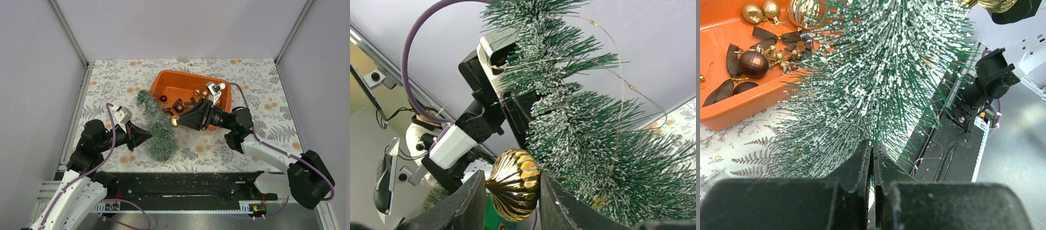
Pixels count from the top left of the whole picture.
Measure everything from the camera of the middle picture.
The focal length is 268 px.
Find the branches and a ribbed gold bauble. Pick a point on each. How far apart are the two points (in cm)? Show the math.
Branches: at (593, 140), depth ≈ 17.8 cm
Ribbed gold bauble: at (513, 184), depth ≈ 13.3 cm
Offset in the image plane ≈ 5.8 cm
Depth offset = 17.8 - 13.3 = 4.5 cm
Straight-line distance = √(offset in the image plane² + depth offset²) = √(5.8² + 4.5²) = 7.3 cm
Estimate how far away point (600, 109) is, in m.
0.18
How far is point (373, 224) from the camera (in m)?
2.05
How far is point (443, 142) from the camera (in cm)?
52.2
